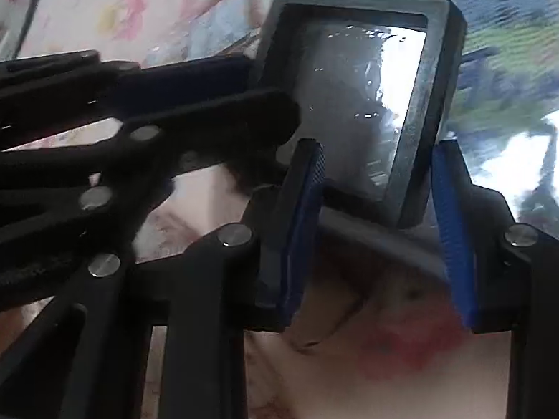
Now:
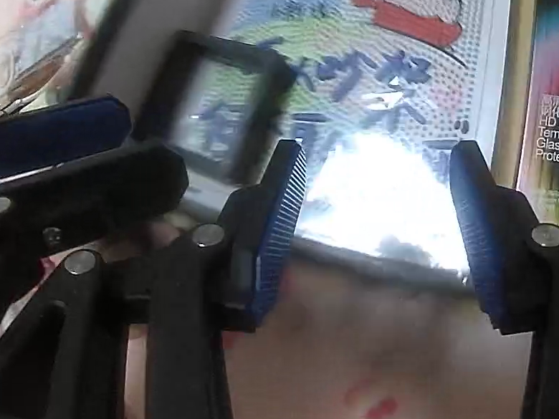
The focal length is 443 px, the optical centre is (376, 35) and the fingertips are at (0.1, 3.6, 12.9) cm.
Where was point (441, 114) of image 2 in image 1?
out of view
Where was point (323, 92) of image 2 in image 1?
[545, 112]
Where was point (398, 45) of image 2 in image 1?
out of view
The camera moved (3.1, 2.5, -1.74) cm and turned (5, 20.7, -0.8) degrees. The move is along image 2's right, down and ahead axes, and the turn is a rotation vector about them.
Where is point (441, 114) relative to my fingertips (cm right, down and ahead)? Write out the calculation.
Match in image 1: out of view, so can't triangulate
Depth by eye ≈ 20.0 cm
Right of the camera = (x − centre x) × depth / focal length = (441 − 376) × 20.0 / 443 = 2.9 cm
Down from the camera = (y − centre y) × depth / focal length = (114 − 35) × 20.0 / 443 = 3.6 cm
Offset = (right, down, depth) − fingertips = (2.9, 3.6, 20.0) − (0.1, 3.6, 12.9) = (2.8, 0.0, 7.1) cm
Between the fingers? no
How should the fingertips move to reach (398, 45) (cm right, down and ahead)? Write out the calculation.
Match in image 1: out of view, so can't triangulate
Depth by eye ≈ 22.3 cm
Right of the camera = (x − centre x) × depth / focal length = (398 − 376) × 22.3 / 443 = 1.1 cm
Down from the camera = (y − centre y) × depth / focal length = (45 − 35) × 22.3 / 443 = 0.5 cm
Offset = (right, down, depth) − fingertips = (1.1, 0.5, 22.3) − (0.1, 3.6, 12.9) = (1.0, -3.1, 9.4) cm
Between the fingers? no
